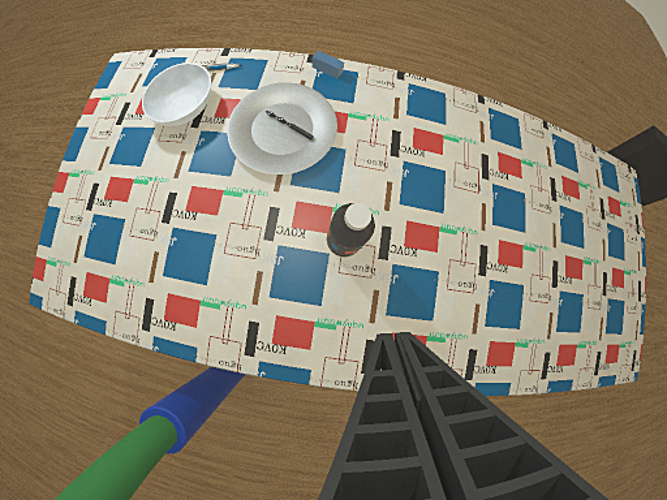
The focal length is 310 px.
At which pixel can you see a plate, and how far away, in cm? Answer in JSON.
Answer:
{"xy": [276, 138], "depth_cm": 51.6}

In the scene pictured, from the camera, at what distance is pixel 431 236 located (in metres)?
0.514

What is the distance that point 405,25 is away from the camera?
1.370m

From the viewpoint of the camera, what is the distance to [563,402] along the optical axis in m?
1.112

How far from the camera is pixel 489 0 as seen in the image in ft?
4.961

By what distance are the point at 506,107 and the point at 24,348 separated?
208.9 cm

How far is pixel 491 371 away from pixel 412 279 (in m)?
0.232

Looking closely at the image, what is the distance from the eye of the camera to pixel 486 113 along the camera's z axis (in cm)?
57.0

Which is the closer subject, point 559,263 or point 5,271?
point 559,263

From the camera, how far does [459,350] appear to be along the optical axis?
1.597 ft

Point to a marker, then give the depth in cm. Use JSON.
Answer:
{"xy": [220, 67], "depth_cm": 52.5}

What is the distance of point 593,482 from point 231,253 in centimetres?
230.3

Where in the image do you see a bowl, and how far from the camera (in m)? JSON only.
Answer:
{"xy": [177, 94], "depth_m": 0.515}

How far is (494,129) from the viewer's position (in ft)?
1.855

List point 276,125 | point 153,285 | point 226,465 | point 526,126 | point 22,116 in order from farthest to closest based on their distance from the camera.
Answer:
point 22,116
point 226,465
point 526,126
point 276,125
point 153,285

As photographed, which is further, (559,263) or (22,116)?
(22,116)

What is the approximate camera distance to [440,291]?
0.500 meters

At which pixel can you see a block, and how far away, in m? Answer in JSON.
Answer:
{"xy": [327, 64], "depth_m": 0.523}

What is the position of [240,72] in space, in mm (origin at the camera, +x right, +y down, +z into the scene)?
(-186, -355, 539)

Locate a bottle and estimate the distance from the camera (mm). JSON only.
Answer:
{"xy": [349, 229], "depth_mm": 375}

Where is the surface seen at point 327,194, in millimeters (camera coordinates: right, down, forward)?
(-10, -91, 511)

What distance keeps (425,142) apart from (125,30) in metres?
1.925
